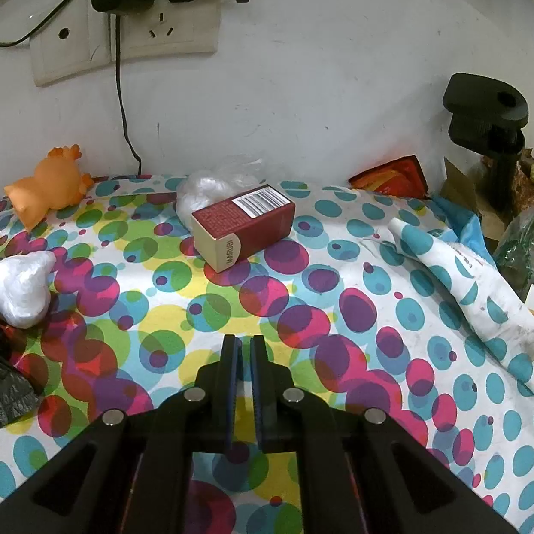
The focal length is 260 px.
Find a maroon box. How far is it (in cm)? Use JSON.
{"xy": [238, 226], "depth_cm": 14.6}
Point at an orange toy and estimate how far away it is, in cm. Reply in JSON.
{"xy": [57, 186], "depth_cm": 17.5}
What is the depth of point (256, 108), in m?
0.187
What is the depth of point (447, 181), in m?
0.218
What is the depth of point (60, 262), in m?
0.161
